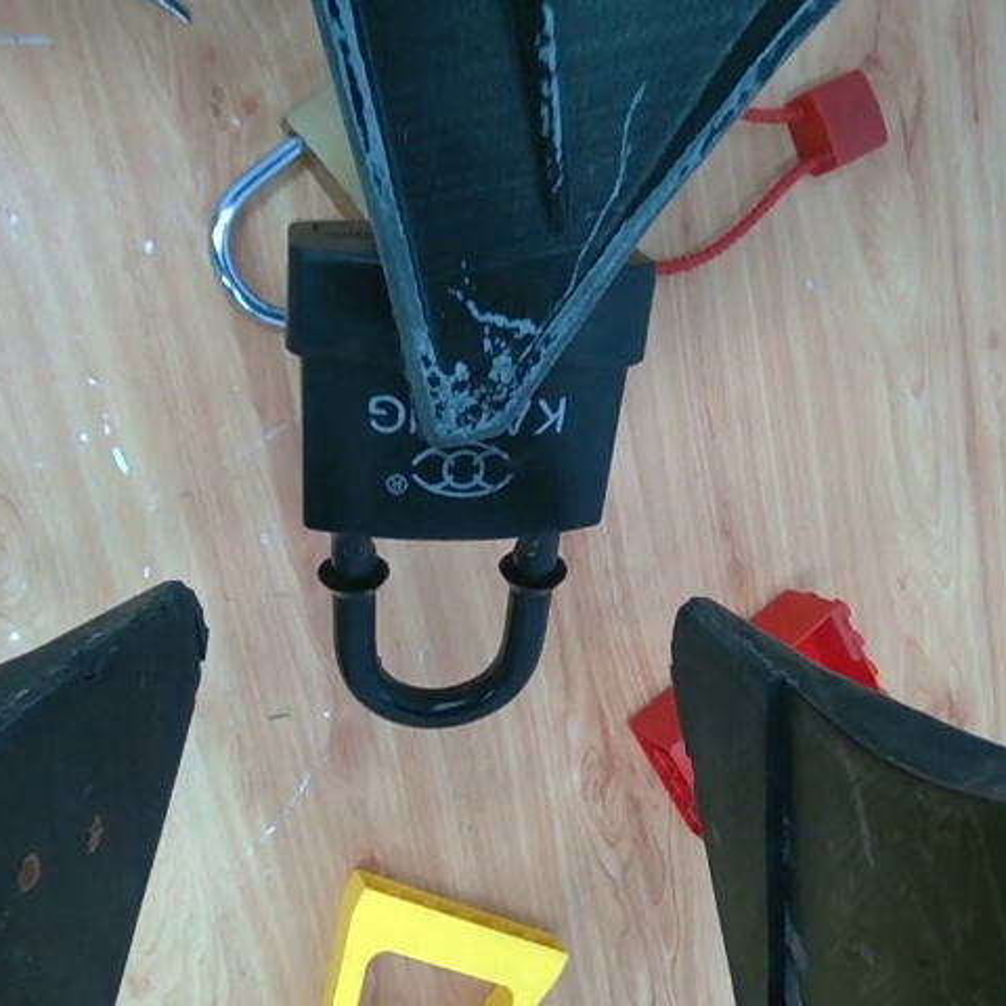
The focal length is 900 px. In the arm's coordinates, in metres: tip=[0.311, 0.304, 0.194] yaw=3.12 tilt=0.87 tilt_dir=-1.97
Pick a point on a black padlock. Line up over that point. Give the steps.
Black padlock: pixel (460, 499)
Where the gripper would land: (387, 582)
Gap right in the image ≈ 0.005 m
Gap up in the image ≈ 0.018 m
Image right, in the arm's axes = (cos(yaw), sin(yaw)) = (cos(3.12), sin(3.12)) = (-1.000, 0.022)
Image up, in the arm's axes = (-sin(yaw), cos(yaw)) = (-0.022, -1.000)
Move = gap right · image right + gap up · image up = 0.005 · (-1.000, 0.022) + 0.018 · (-0.022, -1.000) = (-0.005, -0.018) m
New position = tip + move = (0.311, 0.304) + (-0.005, -0.018) = (0.306, 0.286) m
Distance to move = √((-0.005)² + (-0.018)²) = 0.019 m
Lined up before the move (within 0.02 m)? 0.019 < 0.02, so yes
